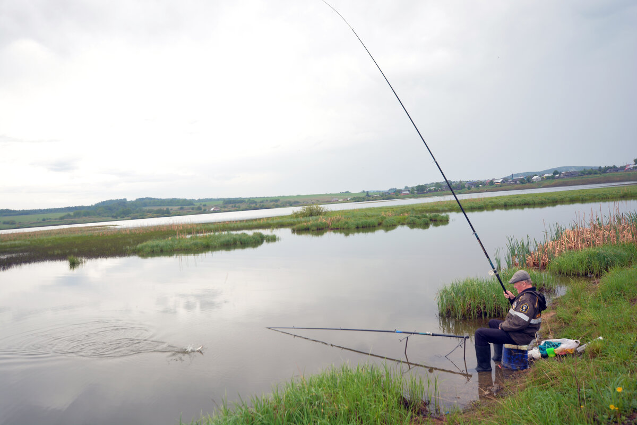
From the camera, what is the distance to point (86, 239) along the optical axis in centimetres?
3828

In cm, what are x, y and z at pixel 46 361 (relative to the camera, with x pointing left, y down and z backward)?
(619, 339, -786)

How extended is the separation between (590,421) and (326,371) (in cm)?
353

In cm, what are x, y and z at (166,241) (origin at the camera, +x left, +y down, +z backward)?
(1266, 246, -2888)

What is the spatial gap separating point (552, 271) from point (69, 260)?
86.0 ft

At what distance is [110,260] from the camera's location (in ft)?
77.2

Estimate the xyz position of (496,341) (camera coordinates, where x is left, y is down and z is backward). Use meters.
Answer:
(-2.68, 1.94, -5.20)

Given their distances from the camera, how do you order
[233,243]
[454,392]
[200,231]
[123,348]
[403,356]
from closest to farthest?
[454,392]
[403,356]
[123,348]
[233,243]
[200,231]

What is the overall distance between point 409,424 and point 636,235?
454 inches

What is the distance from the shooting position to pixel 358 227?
36000 millimetres

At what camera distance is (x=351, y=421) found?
371 cm

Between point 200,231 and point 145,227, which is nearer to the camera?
point 200,231

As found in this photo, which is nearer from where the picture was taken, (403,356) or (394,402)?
(394,402)

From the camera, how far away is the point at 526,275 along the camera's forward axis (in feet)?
16.3

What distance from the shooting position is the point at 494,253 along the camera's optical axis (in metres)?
16.1

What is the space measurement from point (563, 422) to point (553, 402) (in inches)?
15.7

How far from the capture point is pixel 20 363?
7.88 m

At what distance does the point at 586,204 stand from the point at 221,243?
36872 millimetres

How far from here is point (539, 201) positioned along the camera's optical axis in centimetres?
4397

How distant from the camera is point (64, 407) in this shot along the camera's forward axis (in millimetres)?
6055

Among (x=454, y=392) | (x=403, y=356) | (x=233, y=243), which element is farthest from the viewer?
(x=233, y=243)

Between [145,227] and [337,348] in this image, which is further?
[145,227]

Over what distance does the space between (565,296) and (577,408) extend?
6.14 m
